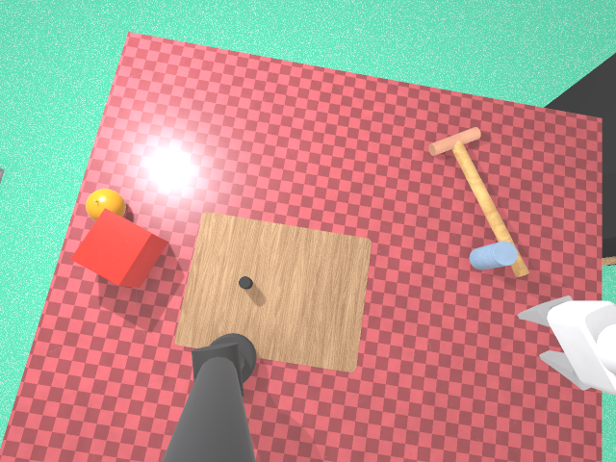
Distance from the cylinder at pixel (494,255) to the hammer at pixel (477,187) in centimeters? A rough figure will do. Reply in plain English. My estimate is 17 cm.
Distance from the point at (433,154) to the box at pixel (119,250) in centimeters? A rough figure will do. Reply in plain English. My estimate is 64 cm.
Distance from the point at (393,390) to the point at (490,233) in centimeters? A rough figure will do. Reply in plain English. My estimate is 38 cm.
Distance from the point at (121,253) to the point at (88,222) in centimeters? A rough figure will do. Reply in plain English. My estimate is 16 cm.
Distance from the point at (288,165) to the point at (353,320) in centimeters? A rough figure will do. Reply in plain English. My estimate is 34 cm.
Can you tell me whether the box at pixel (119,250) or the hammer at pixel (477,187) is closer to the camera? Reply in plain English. That would be the box.
